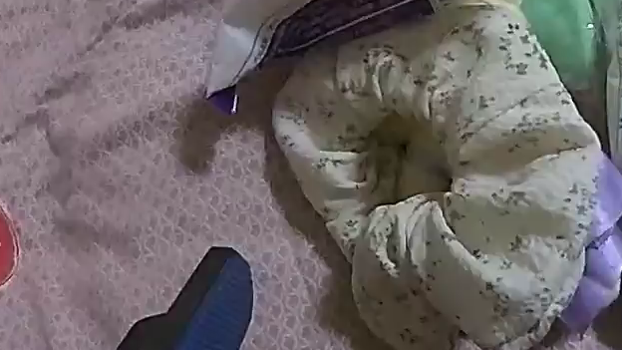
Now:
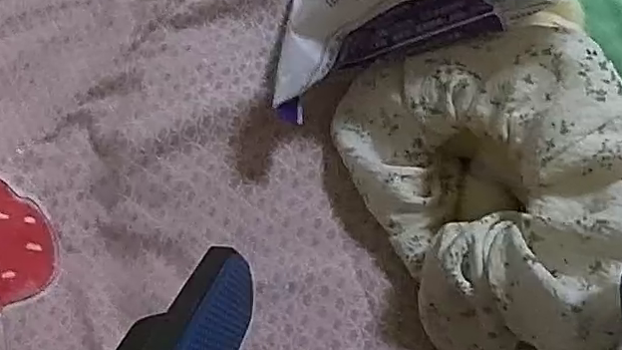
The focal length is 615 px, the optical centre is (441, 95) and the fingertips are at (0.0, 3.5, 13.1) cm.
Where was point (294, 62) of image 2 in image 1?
[226, 51]
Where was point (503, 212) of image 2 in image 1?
[430, 192]
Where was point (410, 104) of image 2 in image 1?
[341, 89]
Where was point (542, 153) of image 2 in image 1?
[462, 129]
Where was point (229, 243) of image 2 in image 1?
[177, 233]
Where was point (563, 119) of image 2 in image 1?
[482, 94]
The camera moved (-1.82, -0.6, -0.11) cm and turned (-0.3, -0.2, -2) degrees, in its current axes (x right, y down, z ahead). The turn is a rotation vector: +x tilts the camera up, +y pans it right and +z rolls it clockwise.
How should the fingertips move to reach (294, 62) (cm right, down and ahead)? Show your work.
Match in image 1: (226, 51)
Lens distortion: too large to triangulate
Depth by eye ≈ 16.1 cm
Right of the camera = (x - centre x) * depth / focal length = (294 - 441) * 16.1 / 615 = -3.8 cm
Down from the camera = (y - centre y) * depth / focal length = (62 - 95) * 16.1 / 615 = -0.9 cm
From the fingertips = (right, down, depth) - fingertips = (-3.8, -0.9, 16.1) - (0.0, 3.5, 13.1) = (-3.8, -4.4, 3.0) cm
Between the fingers? no
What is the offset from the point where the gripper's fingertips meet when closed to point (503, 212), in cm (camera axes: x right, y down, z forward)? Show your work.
Match in image 1: (430, 192)
Lens distortion: small
Without the rotation = (430, 192) rotated by (0.3, 0.2, 2) degrees = (429, 188)
Disparity in x = 429 - 503 = -74 px
Pixels from centre = 429 - 441 = -12 px
Depth = (focal length * move right - pixels from centre * move ahead) / disparity = (615 * (-1.82) - (-12) * (-0.11)) / (-74) = (-1119.3 - 1.32) / (-74) = -1120.62 / (-74) = 15.1 cm
Right of the camera = (x - centre x) * depth / focal length = (503 - 441) * 15.1 / 615 = 1.5 cm
Down from the camera = (y - centre y) * depth / focal length = (212 - 95) * 15.1 / 615 = 2.9 cm
From the fingertips = (right, down, depth) - fingertips = (1.5, 2.9, 15.1) - (0.0, 3.5, 13.1) = (1.5, -0.6, 2.0) cm
Between the fingers? no
